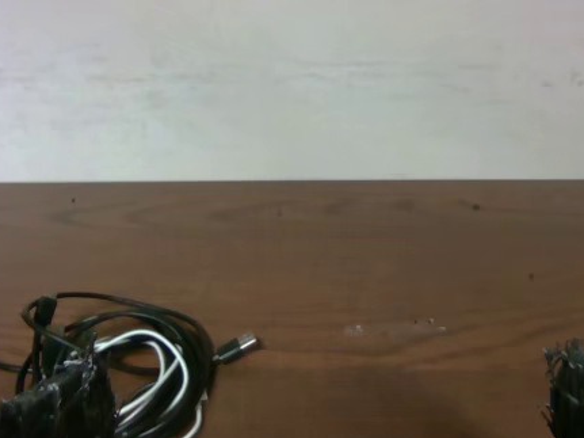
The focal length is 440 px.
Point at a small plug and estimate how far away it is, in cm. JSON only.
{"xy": [244, 343], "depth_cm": 33.0}
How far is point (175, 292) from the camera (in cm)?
40.6
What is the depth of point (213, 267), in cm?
43.7
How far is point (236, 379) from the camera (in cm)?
31.5
